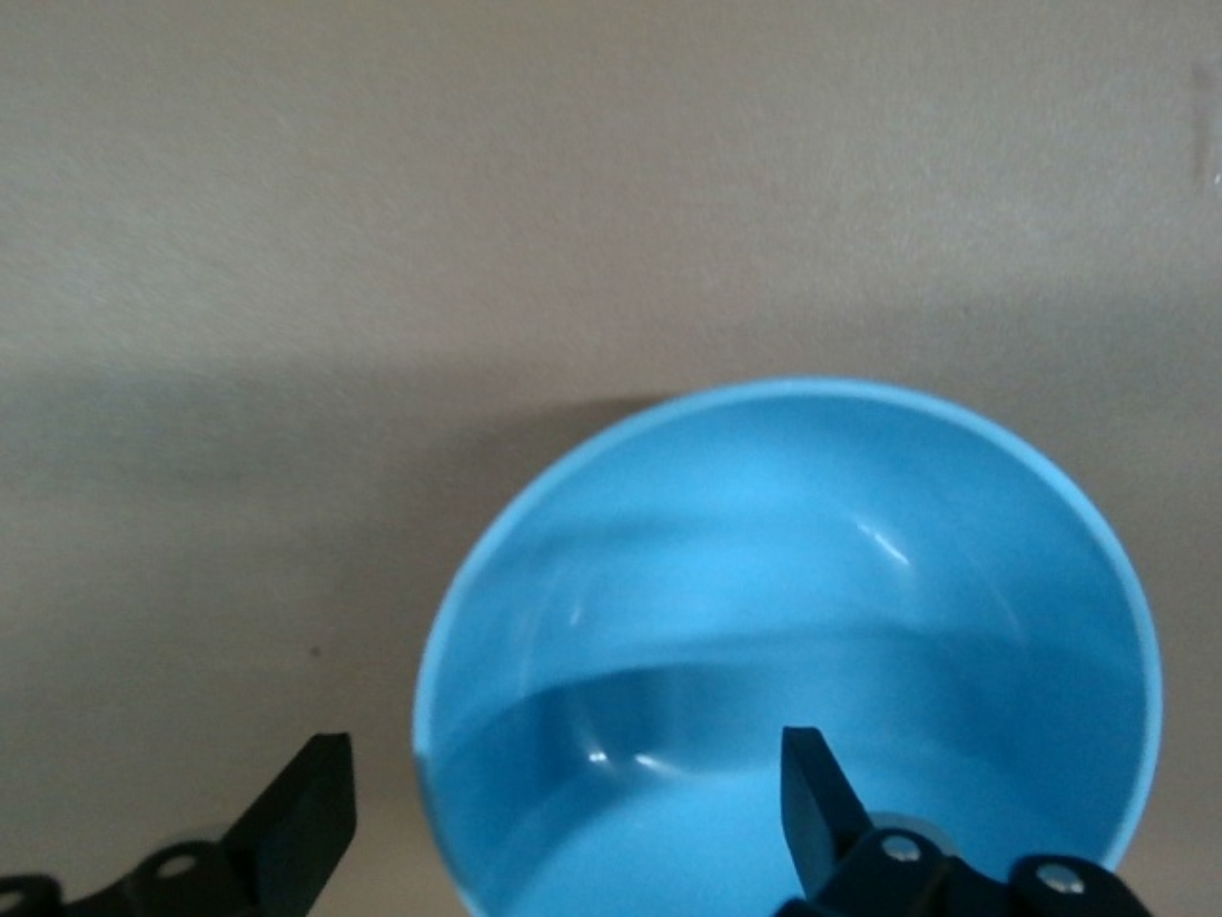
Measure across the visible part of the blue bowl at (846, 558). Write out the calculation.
Actual size ≈ 14.8 cm
Edges: (417, 695), (1141, 596)
Apparent size = √((1141 − 417)² + (695 − 596)²) = 731 px
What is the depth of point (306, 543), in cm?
18.3
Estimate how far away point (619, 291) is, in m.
0.172
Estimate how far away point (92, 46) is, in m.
0.162
